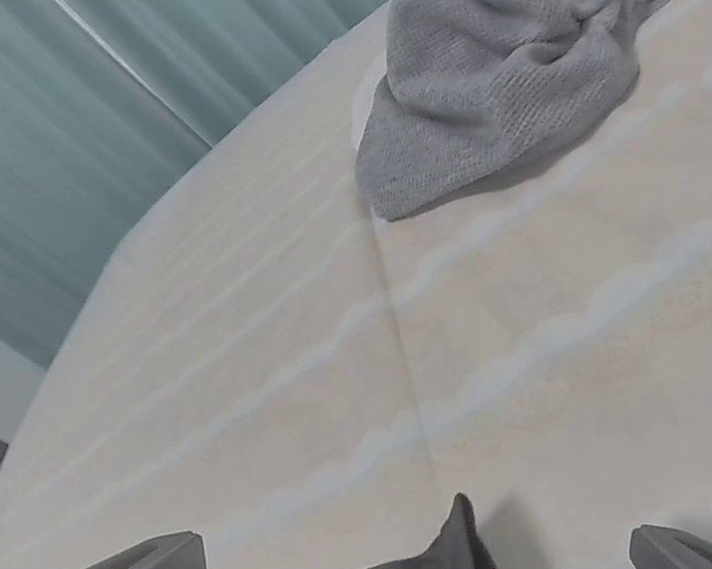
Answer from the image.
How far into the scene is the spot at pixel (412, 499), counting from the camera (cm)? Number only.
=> 15.2
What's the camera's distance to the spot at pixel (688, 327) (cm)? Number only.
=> 11.9
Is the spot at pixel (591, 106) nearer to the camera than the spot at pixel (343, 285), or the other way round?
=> spot at pixel (591, 106)
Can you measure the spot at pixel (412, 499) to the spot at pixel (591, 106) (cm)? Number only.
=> 18.9
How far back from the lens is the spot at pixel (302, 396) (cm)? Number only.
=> 23.4
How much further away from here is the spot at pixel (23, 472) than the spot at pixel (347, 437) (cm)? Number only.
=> 41.0
